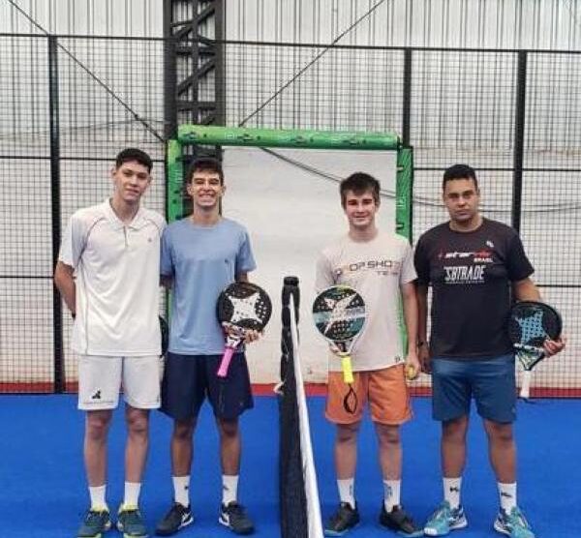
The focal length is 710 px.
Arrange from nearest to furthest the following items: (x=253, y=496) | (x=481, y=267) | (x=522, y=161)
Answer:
(x=481, y=267), (x=253, y=496), (x=522, y=161)

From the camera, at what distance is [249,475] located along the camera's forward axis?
4.11m

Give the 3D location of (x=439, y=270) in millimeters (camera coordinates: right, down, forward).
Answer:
(663, 6, 3150)

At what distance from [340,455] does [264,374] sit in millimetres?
3291

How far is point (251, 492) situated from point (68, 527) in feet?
3.20

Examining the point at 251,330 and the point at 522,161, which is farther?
the point at 522,161

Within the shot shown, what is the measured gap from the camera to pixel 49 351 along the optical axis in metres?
6.33

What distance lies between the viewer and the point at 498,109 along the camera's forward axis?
245 inches

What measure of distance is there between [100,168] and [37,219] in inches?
28.0

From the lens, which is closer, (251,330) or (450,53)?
(251,330)

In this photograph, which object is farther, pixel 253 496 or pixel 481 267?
pixel 253 496

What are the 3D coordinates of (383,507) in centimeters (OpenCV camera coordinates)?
(45, 114, 338)

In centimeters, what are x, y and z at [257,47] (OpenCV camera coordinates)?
(-29, -191, 609)

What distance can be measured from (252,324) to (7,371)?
4.04 metres

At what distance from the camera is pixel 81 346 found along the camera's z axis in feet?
10.0

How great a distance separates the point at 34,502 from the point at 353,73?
427cm

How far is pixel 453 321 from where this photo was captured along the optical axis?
3.15 metres

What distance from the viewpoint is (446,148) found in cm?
630

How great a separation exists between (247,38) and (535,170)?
2.83m

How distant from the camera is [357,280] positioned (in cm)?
318

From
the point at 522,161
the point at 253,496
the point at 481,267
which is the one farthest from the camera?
the point at 522,161

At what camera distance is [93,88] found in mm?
6047

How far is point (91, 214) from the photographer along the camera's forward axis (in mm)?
3072
